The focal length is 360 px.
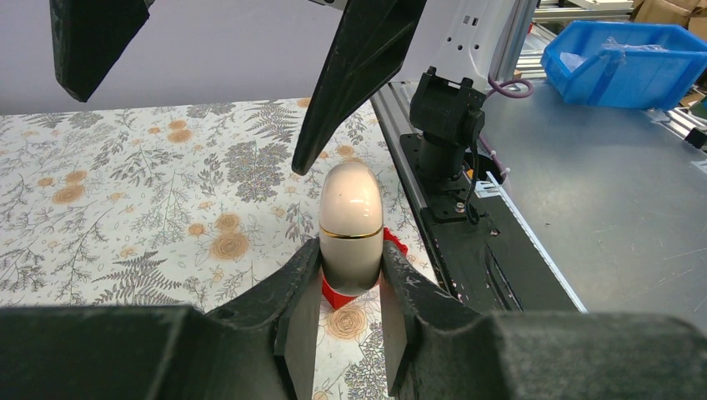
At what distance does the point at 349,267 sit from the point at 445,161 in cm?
39.9

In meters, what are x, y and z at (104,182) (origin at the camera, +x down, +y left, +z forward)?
(-0.030, 0.364, 0.516)

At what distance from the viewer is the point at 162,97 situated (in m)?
0.704

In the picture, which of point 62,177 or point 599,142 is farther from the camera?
point 599,142

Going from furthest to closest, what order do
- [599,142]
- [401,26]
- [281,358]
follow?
[599,142], [401,26], [281,358]

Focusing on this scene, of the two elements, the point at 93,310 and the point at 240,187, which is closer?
the point at 93,310

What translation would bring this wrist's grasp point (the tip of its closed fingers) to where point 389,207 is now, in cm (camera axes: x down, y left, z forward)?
(-1.4, -4.9, 34.0)

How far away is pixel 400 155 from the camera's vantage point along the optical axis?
57.3cm

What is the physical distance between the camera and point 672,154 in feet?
1.920

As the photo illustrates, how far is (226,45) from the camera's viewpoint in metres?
0.663

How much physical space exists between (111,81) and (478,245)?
711 mm

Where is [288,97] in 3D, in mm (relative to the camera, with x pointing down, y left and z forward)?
(-224, 141, 750)

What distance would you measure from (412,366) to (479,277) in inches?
14.50

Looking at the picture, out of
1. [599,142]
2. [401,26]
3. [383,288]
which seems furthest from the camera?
[599,142]

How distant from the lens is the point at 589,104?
2.288 feet

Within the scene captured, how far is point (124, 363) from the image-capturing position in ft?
0.101

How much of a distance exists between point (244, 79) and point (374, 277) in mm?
683

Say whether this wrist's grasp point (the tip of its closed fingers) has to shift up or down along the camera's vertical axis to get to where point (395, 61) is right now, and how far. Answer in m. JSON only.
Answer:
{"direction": "up", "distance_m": 0.083}

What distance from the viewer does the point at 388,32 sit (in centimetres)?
13.9

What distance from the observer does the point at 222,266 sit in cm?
41.3

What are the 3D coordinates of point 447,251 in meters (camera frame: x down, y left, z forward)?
(0.057, -0.111, 0.431)

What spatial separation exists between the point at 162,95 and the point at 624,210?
0.810 m

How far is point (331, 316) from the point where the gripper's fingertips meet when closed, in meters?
0.242

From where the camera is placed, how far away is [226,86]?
71.2 centimetres

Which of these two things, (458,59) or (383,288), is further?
(458,59)

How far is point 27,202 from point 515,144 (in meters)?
0.733

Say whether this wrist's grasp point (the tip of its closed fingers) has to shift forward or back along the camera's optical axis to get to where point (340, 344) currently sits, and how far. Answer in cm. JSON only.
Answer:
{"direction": "forward", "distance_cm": 19.8}
